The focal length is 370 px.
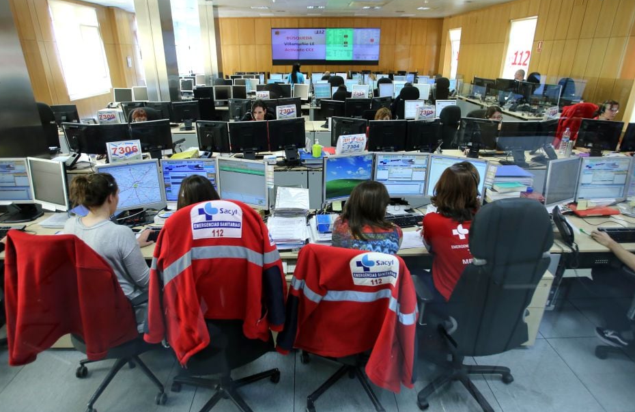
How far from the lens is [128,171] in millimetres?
2809

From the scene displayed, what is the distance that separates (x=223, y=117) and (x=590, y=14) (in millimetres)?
7598

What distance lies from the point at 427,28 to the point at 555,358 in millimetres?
15074

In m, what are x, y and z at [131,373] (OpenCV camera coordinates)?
(-1.22, 1.10, 2.40)

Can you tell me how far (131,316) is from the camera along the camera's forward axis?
1973mm

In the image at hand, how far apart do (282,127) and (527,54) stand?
8527mm

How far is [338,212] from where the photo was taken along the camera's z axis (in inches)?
119

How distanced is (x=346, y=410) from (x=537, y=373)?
1279mm

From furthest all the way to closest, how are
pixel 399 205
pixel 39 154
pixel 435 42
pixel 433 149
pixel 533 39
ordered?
pixel 435 42
pixel 533 39
pixel 433 149
pixel 39 154
pixel 399 205

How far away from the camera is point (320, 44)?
47.7ft

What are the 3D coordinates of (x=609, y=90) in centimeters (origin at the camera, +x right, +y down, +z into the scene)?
(539, -213, 674)

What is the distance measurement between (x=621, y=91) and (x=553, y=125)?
3448 millimetres

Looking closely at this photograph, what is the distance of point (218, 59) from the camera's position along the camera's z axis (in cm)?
1254

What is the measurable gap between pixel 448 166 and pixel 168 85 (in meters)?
6.43

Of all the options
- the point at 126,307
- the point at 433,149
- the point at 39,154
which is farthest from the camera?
the point at 433,149

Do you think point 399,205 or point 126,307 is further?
point 399,205

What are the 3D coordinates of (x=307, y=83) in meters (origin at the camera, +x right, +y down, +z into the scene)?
(-0.27, -3.42, 10.45)

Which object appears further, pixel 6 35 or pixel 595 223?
pixel 6 35

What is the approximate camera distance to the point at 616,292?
2.31 meters

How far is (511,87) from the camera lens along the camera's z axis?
7984 mm

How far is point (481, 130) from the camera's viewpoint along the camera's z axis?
4243 millimetres

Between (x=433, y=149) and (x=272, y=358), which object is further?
(x=433, y=149)

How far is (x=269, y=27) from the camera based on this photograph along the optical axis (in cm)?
1472
